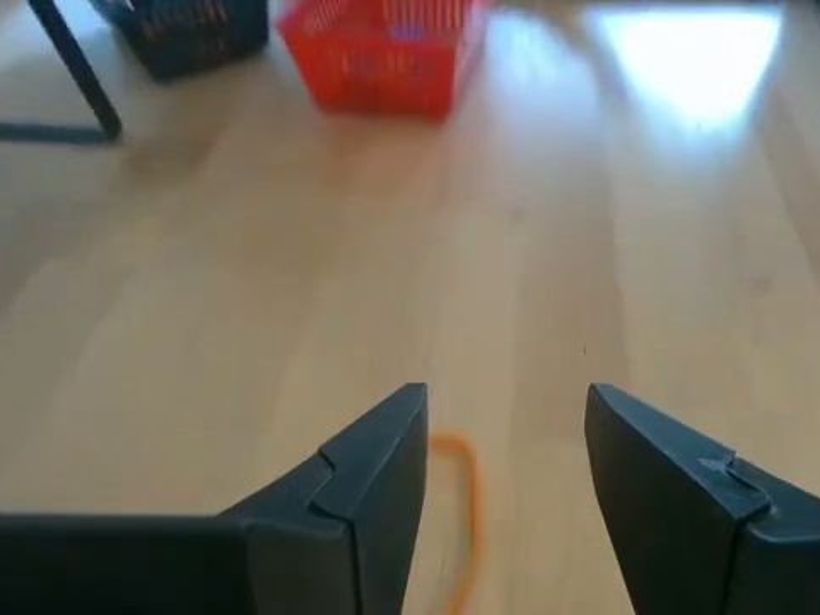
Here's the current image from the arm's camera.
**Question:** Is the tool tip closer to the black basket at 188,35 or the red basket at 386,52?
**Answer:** red basket

